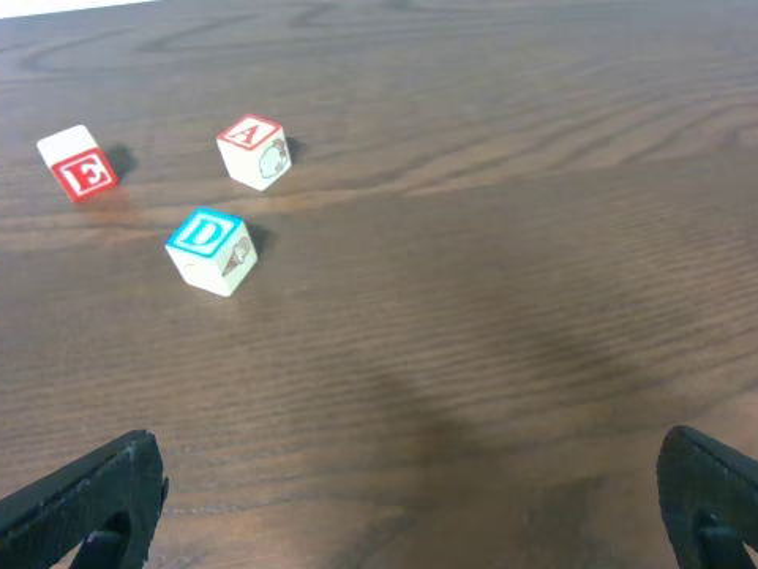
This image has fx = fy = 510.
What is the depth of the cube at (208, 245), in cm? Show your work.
Actual size ≈ 3.9 cm
Edges: (184, 223), (242, 277)
Apparent size = √((242 - 184)² + (277 - 223)²) = 79 px
Depth = focal length × actual size / apparent size = 510 × 3.9 / 79 = 25.2 cm
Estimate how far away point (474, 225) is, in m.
0.296
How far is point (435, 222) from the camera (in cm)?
29.9
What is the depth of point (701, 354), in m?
0.239
